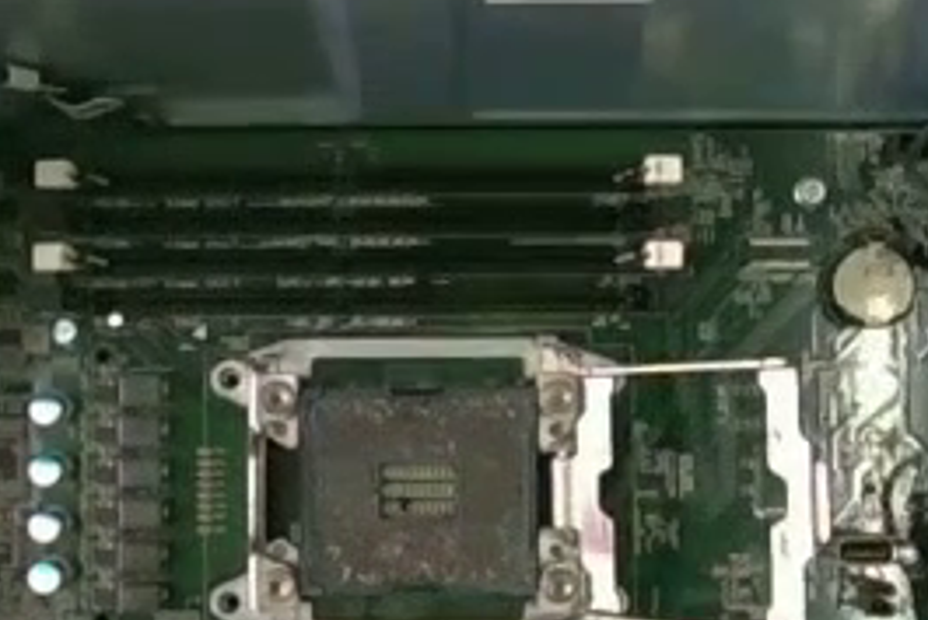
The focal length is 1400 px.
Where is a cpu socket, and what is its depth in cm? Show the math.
Location: (428, 471)
Edge pixels: (250, 490), (600, 490)
Size in the image = 600 - 250 = 350 px
Physical size: about 8.6 cm
Distance from the camera = focal length * physical size / size in the image = 1400 * 8.6 / 350 = 34.4 cm
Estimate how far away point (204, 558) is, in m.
0.347
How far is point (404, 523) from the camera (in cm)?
34.4
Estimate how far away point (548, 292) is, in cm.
34.8
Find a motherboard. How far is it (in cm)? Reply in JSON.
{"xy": [211, 425], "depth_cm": 34.8}
